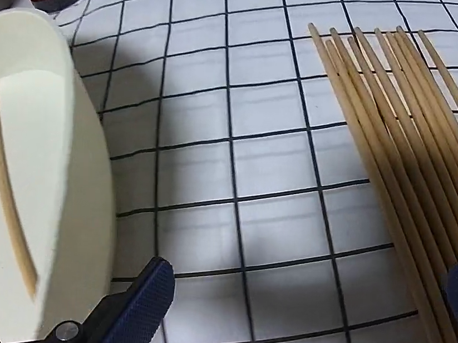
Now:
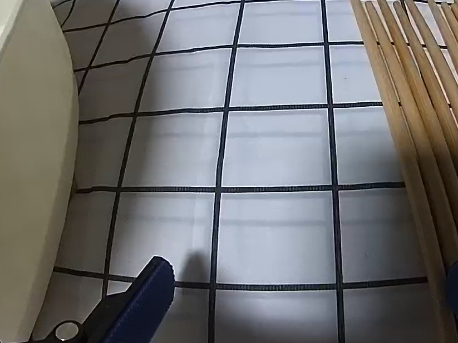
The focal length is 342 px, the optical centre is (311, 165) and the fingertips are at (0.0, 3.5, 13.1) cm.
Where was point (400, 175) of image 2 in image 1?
[366, 175]
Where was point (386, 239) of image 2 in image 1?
[361, 220]
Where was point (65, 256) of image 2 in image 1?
[119, 268]
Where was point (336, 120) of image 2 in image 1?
[314, 139]
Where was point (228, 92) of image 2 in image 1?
[229, 126]
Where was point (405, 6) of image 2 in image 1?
[357, 39]
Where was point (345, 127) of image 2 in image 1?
[321, 144]
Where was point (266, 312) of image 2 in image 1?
[283, 282]
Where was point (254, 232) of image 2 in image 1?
[266, 227]
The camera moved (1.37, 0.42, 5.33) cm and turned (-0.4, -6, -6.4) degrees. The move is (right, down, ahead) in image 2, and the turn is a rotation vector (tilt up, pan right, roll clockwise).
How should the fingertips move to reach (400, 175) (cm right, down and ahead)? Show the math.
Match in image 1: (366, 175)
Lens distortion: small
With the camera's turn undone = (366, 175) rotated by (0.4, 6, 6.4) degrees = (402, 181)
Shift in y = 181 - 175 = 6 px, too small to triangulate
Estimated depth: about 13.6 cm
Right of the camera = (x - centre x) * depth / focal length = (400 - 311) * 13.6 / 342 = 3.5 cm
Down from the camera = (y - centre y) * depth / focal length = (175 - 165) * 13.6 / 342 = 0.4 cm
From the fingertips = (right, down, depth) - fingertips = (3.5, 0.4, 13.6) - (0.0, 3.5, 13.1) = (3.5, -3.1, 0.5) cm
Between the fingers? no
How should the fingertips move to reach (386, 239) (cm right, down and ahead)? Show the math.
Match in image 1: (361, 220)
Lens distortion: too large to triangulate
Estimated depth: about 12.5 cm
Right of the camera: about 2.9 cm
Down from the camera: about 2.8 cm
From the fingertips = (right, down, depth) - fingertips = (2.9, 2.8, 12.5) - (0.0, 3.5, 13.1) = (2.9, -0.7, -0.6) cm
Between the fingers? maybe
